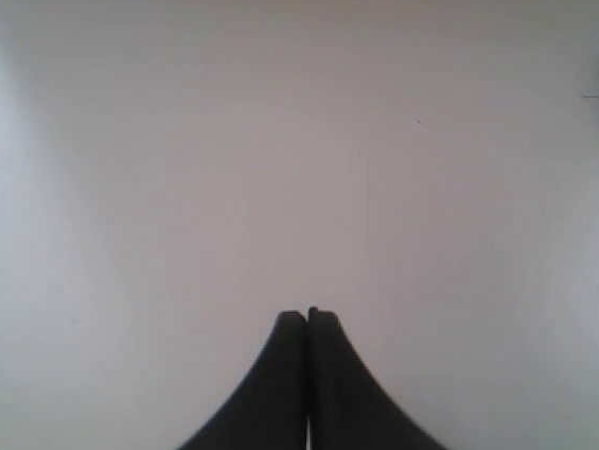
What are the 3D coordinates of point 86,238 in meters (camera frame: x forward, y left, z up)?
(0.325, 0.132, -0.008)

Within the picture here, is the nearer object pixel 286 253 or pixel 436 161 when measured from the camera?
pixel 286 253

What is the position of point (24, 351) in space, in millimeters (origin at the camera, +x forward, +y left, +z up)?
(266, 138, -63)

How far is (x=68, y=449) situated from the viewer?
0.753ft

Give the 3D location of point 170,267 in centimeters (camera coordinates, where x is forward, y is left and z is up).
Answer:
(30.5, 7.5, -2.5)

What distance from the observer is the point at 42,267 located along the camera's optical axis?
0.308 meters

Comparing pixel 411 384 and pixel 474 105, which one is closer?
pixel 411 384

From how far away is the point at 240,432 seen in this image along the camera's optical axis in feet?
0.235

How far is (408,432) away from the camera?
0.239ft

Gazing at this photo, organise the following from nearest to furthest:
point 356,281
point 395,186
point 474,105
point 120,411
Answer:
1. point 120,411
2. point 356,281
3. point 395,186
4. point 474,105

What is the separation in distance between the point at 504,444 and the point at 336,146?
0.754 ft

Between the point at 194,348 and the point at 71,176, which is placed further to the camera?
the point at 71,176

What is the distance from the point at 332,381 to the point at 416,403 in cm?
17.1

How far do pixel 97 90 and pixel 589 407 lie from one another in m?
0.429

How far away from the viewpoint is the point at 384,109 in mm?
425

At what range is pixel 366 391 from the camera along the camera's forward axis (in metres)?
0.084

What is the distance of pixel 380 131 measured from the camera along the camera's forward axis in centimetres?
40.3

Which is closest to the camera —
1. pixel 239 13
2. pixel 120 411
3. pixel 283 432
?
pixel 283 432

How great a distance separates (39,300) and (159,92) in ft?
0.747

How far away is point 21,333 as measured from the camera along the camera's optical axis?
0.901ft

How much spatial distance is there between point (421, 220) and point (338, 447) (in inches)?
10.71

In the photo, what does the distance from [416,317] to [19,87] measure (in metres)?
0.402

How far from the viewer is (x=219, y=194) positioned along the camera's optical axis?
1.156ft
